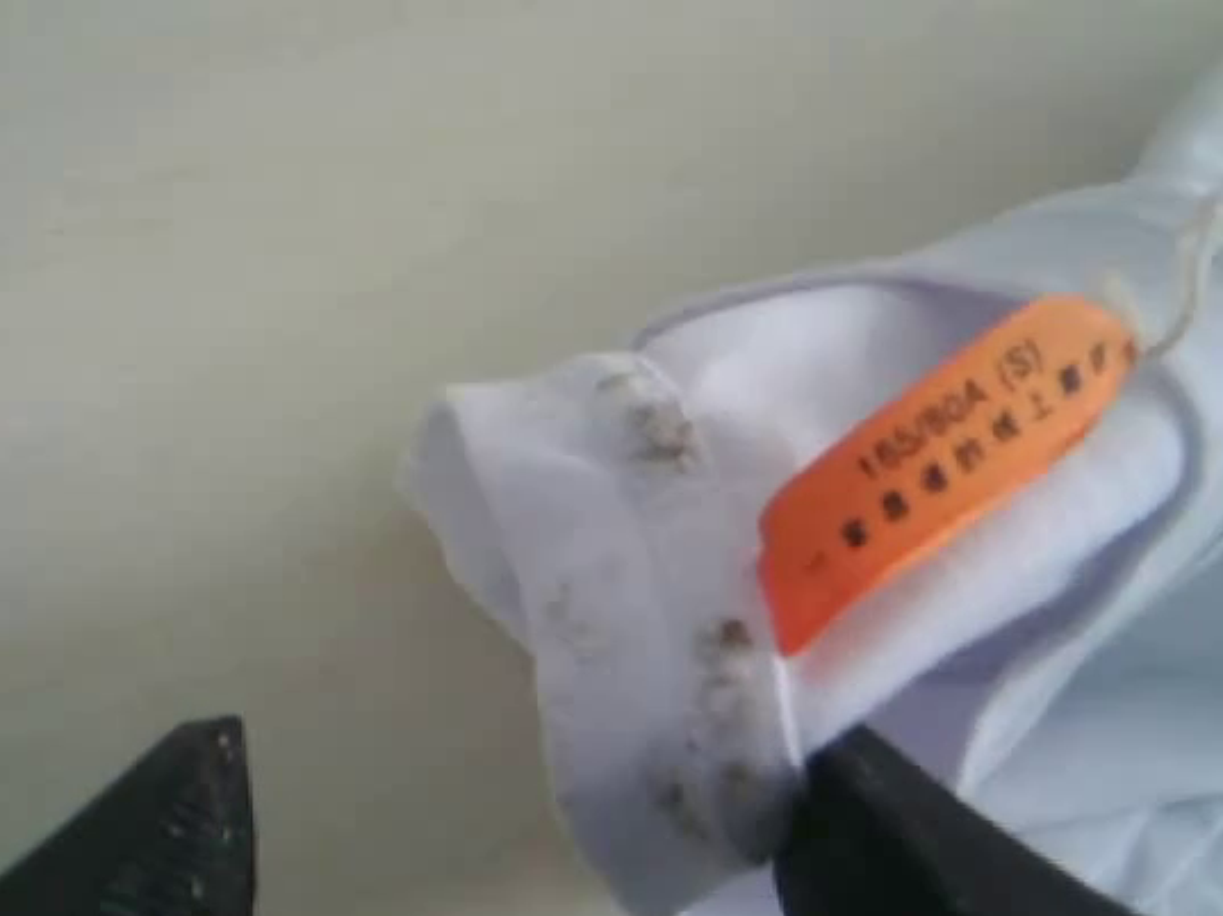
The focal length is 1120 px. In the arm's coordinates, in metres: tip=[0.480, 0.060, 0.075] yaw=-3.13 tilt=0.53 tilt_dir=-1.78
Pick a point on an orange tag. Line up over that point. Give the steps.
Orange tag: at (944, 465)
Spot straight below the gripper: (437, 741)
Error right in the image ≈ 0.040 m
Error up in the image ≈ 0.033 m
Image right, in the arm's axes = (cos(yaw), sin(yaw)) = (cos(-3.13), sin(-3.13)) = (-1.000, -0.012)
Image up, in the arm's axes = (-sin(yaw), cos(yaw)) = (0.012, -1.000)
Move = error right × image right + error up × image up = 0.040 × (-1.000, -0.012) + 0.033 × (0.012, -1.000) = (-0.040, -0.033) m
New position = tip + move = (0.480, 0.060) + (-0.040, -0.033) = (0.440, 0.027) m
Distance to move = √((-0.040)² + (-0.033)²) = 0.052 m
Already lined up (within 0.02 m)? 0.052 ≥ 0.02, so no
